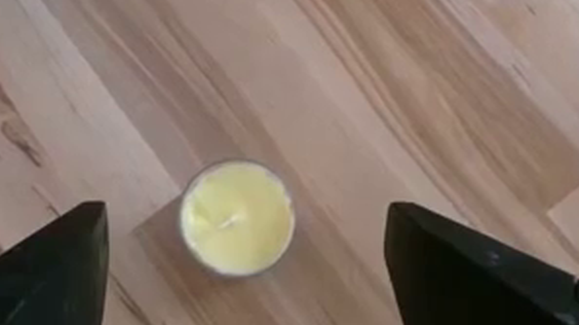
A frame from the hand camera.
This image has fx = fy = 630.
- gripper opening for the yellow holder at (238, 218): 51 millimeters
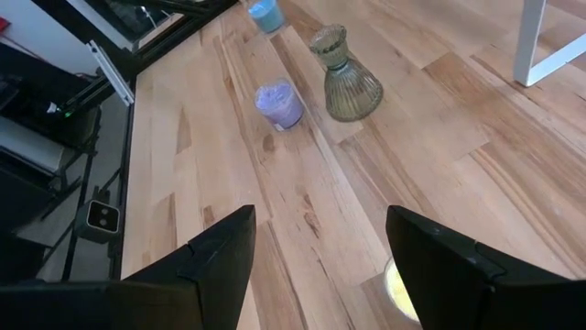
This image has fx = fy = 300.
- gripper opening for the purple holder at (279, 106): 49 millimeters
